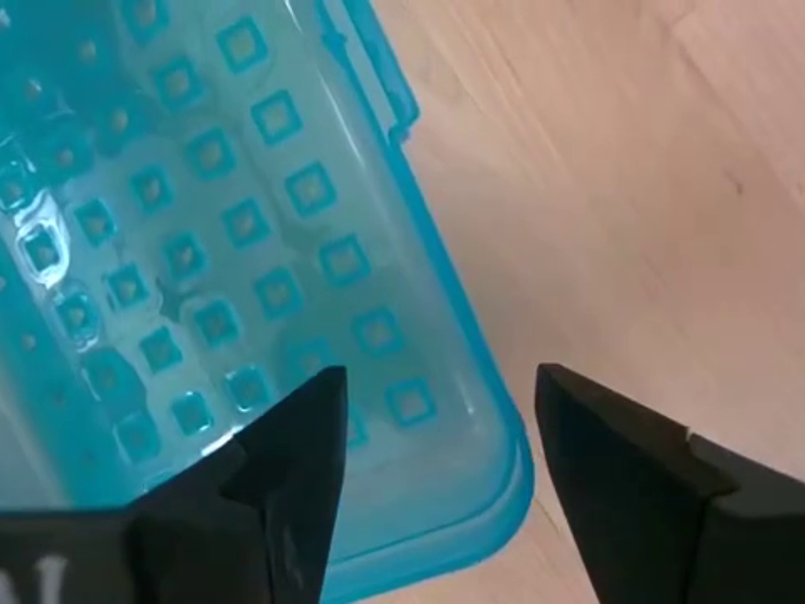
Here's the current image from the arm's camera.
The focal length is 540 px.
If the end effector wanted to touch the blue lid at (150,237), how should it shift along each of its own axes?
left 72 millimeters, up 24 millimeters and forward 37 millimeters
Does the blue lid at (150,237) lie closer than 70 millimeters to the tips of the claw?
nope
